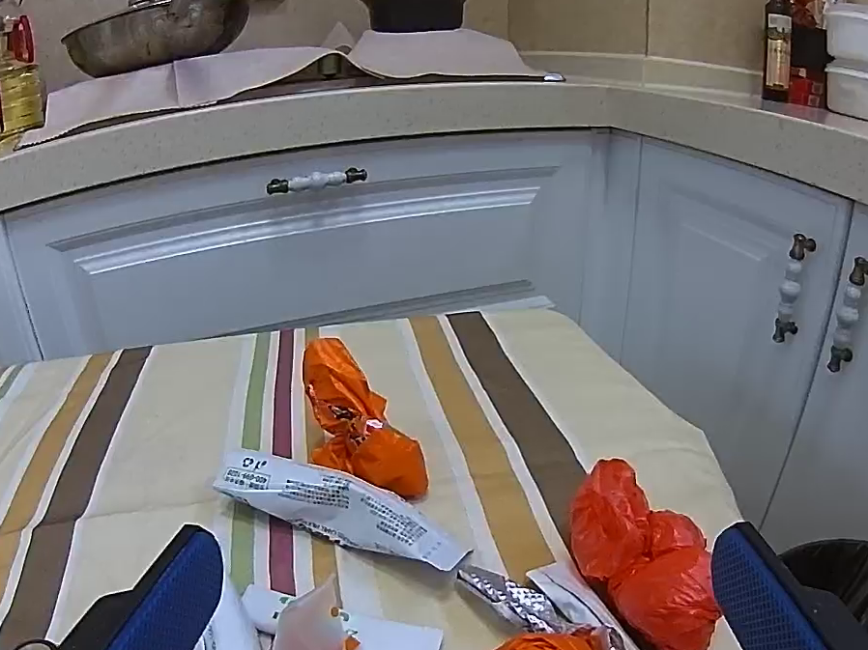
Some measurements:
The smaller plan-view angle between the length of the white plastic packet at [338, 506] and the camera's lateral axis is 25 degrees.
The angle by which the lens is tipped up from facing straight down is 65 degrees.
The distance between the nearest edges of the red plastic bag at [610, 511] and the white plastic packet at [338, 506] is 0.05 m.
